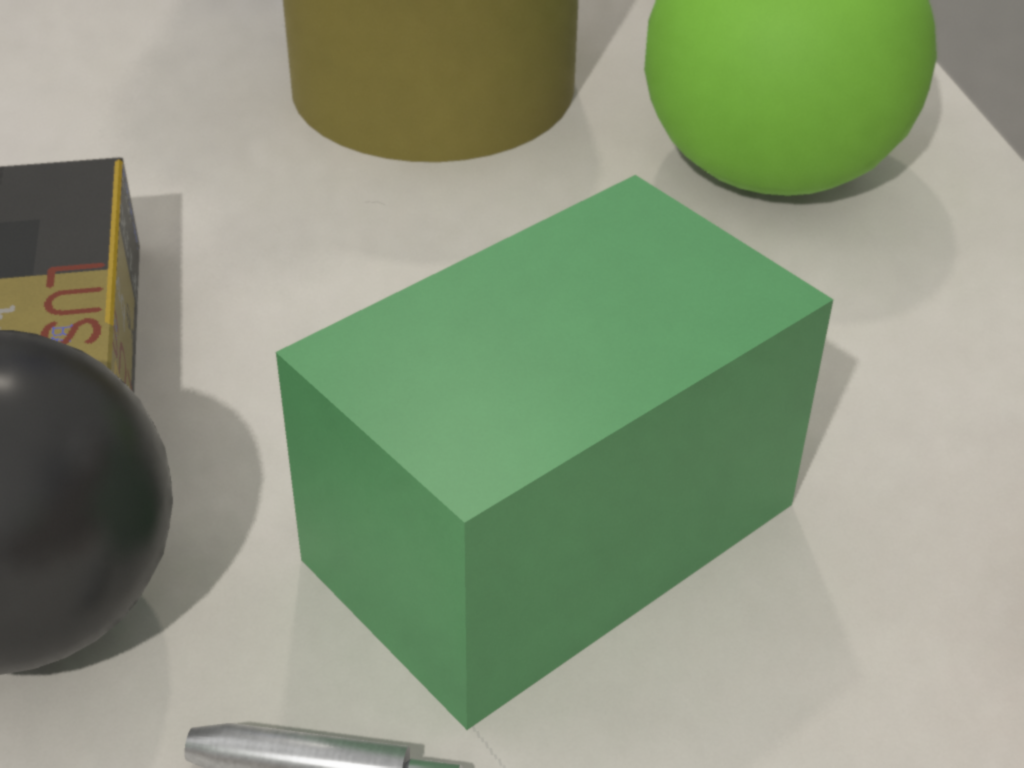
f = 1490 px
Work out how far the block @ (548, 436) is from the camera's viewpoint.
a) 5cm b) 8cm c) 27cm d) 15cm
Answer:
c
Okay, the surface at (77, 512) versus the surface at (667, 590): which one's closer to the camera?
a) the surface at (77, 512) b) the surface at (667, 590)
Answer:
a
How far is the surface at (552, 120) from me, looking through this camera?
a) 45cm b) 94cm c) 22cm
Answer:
a
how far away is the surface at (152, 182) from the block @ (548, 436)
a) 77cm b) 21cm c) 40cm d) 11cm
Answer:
b
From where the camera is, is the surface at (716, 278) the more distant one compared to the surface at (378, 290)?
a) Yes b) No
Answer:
b
